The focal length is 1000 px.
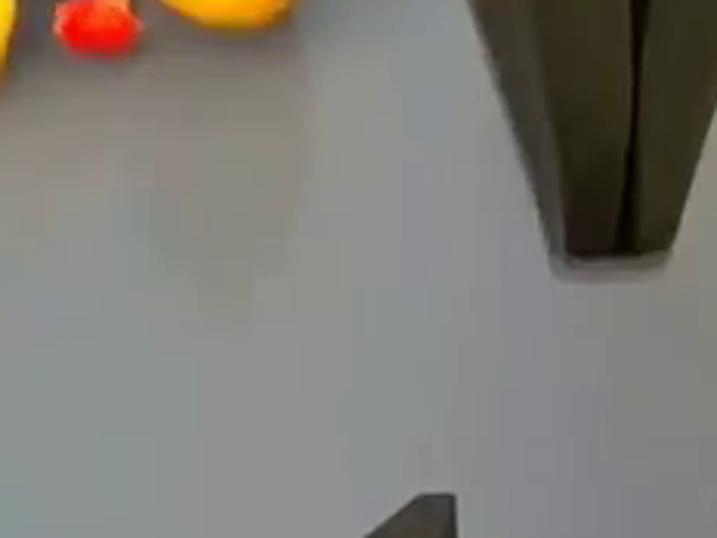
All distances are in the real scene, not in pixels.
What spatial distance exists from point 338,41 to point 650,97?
29.2cm

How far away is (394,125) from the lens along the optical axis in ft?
1.141

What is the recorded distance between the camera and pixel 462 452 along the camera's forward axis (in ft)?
0.932

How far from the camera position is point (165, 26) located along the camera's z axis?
39.0 centimetres

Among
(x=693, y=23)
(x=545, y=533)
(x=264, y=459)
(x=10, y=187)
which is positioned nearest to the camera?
(x=693, y=23)

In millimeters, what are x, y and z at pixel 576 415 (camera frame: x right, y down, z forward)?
(63, 42, 282)

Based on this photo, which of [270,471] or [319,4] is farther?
[319,4]

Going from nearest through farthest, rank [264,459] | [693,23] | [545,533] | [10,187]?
[693,23] → [545,533] → [264,459] → [10,187]

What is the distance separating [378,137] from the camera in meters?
0.346

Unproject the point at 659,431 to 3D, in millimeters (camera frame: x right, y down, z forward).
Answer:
(86, 46, 275)

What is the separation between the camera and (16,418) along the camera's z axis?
1.044 ft

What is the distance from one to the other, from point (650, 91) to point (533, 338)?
0.705 ft

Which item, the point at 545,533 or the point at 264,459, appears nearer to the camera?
the point at 545,533

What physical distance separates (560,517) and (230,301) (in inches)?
4.91

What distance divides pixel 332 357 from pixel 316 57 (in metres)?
0.119

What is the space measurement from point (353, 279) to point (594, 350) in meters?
0.079

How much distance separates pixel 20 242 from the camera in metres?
0.351

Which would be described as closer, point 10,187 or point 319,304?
point 319,304

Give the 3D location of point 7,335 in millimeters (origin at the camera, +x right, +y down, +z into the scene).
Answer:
(-109, 22, 334)

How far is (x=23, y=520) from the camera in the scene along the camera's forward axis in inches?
11.84

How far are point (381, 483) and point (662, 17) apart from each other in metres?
0.215

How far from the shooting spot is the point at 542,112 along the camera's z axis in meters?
0.092

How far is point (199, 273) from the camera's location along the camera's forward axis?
1.090ft
